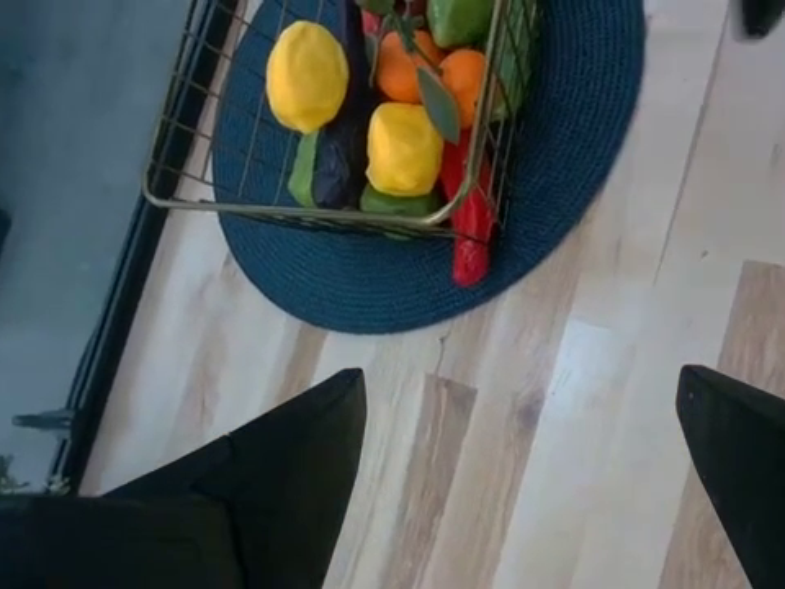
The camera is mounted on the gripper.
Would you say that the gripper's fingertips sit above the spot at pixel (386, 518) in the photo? yes
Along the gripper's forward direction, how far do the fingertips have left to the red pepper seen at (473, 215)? 23.0 centimetres
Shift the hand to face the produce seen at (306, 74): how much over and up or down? left: 11.3 centimetres and up: 7.5 centimetres
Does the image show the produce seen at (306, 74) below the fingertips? no
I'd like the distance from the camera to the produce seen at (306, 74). 32.2 centimetres
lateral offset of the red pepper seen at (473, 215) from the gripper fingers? left: 1.1 centimetres
